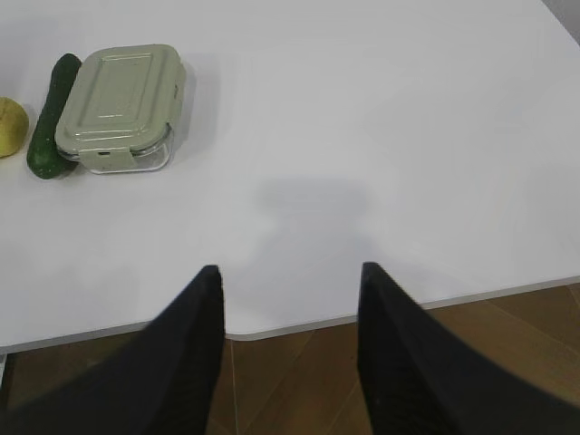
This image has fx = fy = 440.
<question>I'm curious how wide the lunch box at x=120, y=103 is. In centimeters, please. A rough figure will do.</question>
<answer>Best guess: 11 cm.</answer>
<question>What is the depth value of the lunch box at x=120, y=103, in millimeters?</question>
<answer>Roughly 410 mm from the viewpoint.</answer>
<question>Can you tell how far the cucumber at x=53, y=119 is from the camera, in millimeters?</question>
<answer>Roughly 435 mm from the viewpoint.</answer>
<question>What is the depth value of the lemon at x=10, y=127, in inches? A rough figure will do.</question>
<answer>18 in.</answer>
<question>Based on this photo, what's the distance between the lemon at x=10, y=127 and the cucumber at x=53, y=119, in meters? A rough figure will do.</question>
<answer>I get 0.05 m.</answer>
